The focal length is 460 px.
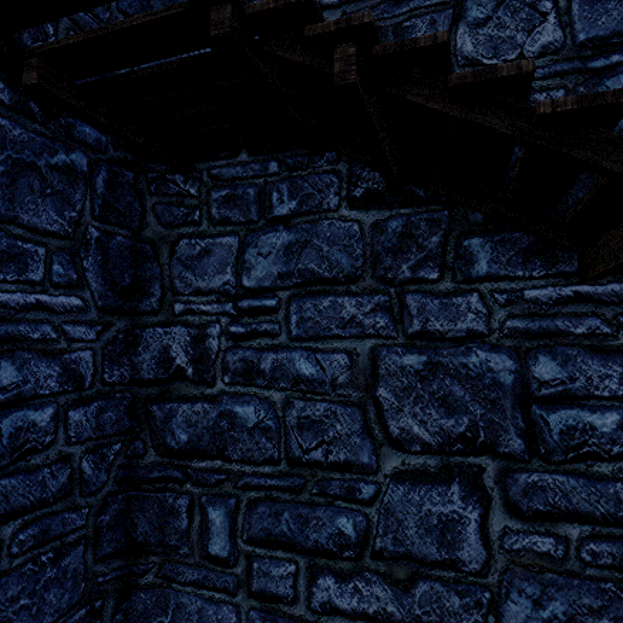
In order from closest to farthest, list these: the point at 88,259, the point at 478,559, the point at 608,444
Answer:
1. the point at 608,444
2. the point at 478,559
3. the point at 88,259

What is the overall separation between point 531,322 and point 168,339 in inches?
122

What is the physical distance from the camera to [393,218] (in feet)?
12.1

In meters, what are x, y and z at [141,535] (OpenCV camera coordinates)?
(-1.54, 2.00, 4.21)

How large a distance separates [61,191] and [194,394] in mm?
2078

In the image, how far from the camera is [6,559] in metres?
3.21

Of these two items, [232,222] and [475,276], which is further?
[232,222]

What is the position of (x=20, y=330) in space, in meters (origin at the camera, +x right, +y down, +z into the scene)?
(-2.13, 0.13, 3.29)

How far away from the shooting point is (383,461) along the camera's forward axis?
11.9 ft

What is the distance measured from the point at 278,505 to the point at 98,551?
1611 millimetres

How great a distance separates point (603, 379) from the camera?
10.5 ft

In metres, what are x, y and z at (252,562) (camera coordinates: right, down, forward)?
(-0.50, 2.08, 3.94)

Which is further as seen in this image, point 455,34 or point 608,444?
point 455,34

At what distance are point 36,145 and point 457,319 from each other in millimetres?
3515

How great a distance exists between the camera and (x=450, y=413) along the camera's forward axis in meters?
3.50

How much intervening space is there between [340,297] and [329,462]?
4.39ft

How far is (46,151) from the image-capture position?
3481 mm

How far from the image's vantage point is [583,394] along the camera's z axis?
324 cm

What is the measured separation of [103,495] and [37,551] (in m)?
0.65

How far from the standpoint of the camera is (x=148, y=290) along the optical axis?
4319 millimetres

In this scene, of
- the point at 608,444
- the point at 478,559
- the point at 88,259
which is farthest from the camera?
the point at 88,259

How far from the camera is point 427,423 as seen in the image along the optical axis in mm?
3550

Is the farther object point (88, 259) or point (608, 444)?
point (88, 259)
